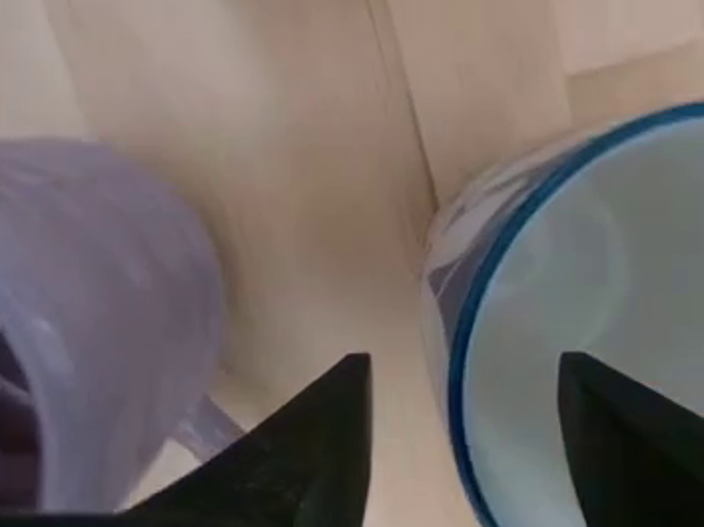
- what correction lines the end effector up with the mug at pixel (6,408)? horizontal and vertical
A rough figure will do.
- left 12 cm, then down 4 cm
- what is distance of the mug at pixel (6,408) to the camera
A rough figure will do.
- 18 cm
